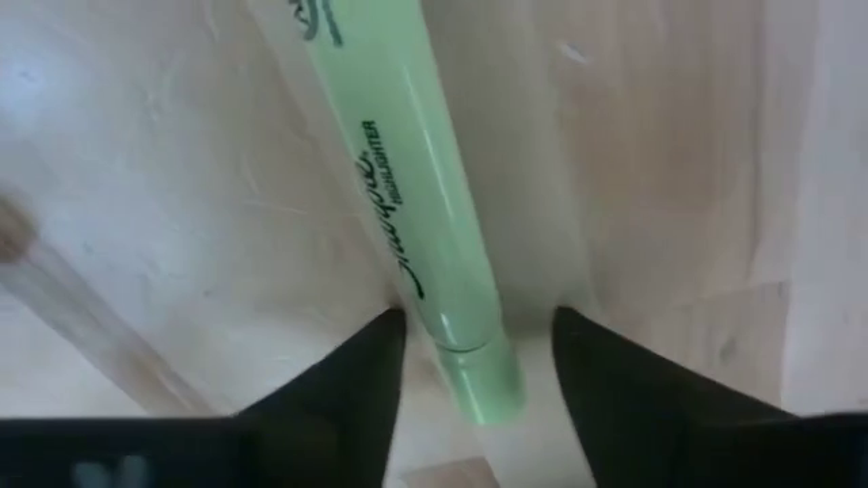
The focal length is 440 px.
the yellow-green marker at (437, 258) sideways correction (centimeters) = 1.0 to the left
